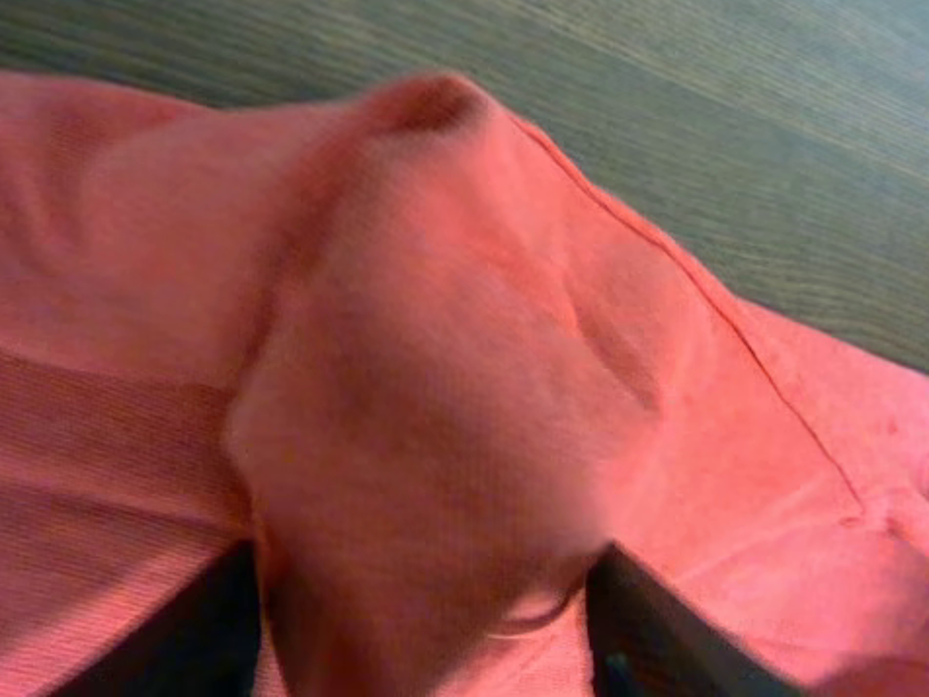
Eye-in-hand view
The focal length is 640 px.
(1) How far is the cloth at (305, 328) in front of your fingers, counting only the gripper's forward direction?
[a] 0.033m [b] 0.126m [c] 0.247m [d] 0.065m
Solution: a
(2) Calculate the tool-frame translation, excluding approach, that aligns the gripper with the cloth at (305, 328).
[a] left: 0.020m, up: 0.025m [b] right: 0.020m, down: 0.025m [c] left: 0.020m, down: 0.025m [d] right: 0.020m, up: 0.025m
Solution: a
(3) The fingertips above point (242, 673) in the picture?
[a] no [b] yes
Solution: b
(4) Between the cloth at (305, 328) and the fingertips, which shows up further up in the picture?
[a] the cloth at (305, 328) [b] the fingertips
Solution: a
